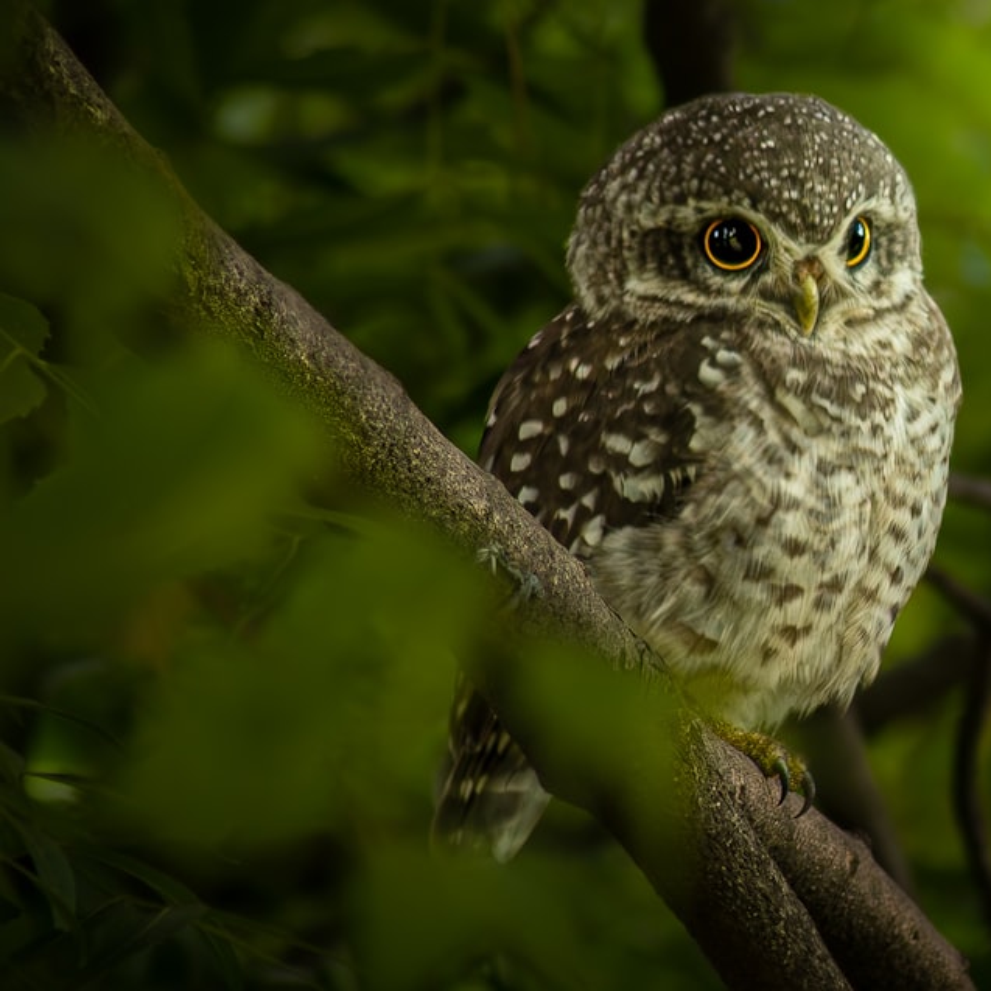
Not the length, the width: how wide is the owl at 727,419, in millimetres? 107
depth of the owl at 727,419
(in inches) 23.4
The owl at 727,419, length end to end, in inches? 7.7
